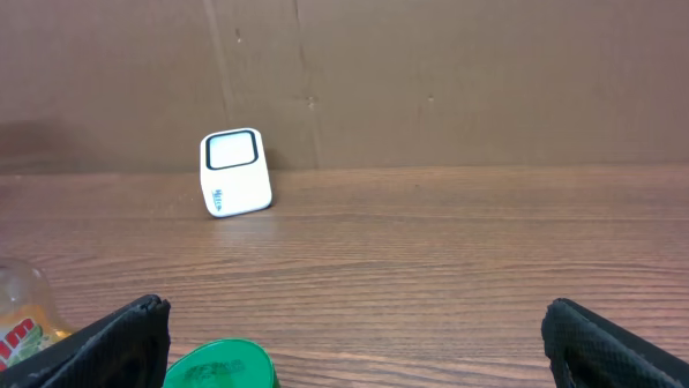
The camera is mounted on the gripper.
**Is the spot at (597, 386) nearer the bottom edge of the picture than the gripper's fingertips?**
yes

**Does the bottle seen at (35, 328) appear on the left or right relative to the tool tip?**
left

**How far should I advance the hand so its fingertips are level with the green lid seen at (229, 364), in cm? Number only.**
7.3

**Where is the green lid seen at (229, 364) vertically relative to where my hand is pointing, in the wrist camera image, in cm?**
10.9 down

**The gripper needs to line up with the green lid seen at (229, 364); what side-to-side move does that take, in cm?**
7.7 to the left

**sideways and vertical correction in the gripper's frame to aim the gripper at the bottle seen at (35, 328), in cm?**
20.4 to the left, then 10.7 down

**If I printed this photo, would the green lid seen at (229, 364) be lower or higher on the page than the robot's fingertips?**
lower

